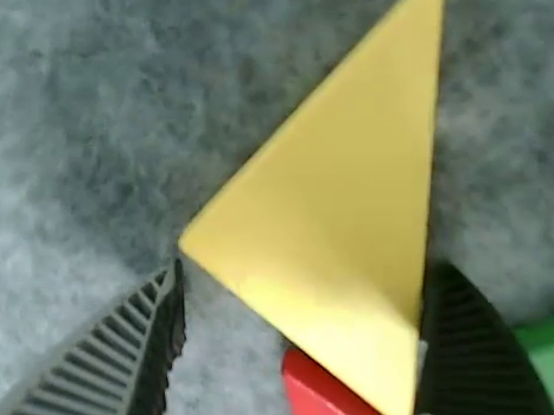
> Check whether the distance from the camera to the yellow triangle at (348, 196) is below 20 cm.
yes
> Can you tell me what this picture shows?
It is a close-up of a flat yellow triangle between two dark ridged gripper fingers, with parts of a red object and a green object below it on a mottled grey surface.
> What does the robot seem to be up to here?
It seems to be picking up or placing a coloured shape.
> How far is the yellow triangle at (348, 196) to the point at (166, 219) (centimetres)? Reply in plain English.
Somewhere around 4.2 cm.
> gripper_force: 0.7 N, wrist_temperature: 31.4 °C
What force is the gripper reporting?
The gripper is reporting a force of 0.7 N.
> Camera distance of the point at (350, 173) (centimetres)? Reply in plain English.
Close to 11.0 cm.
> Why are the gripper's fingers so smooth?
They aren't smooth; the fingers have ridges along them.
